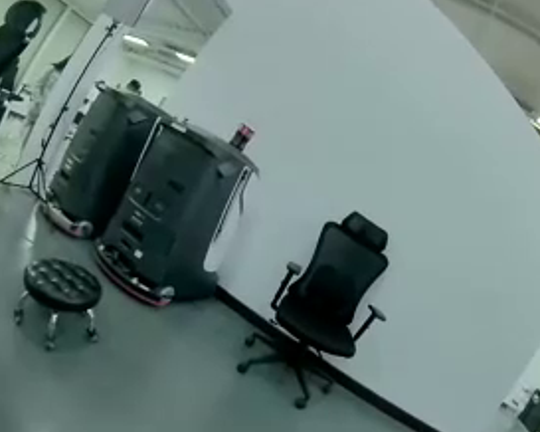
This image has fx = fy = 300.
Where in the image do you see a black office chair, and how far from the camera (in m)?
(333,304), 1.9 m
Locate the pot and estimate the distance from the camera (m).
no pot in view
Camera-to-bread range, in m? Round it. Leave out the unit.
not in view
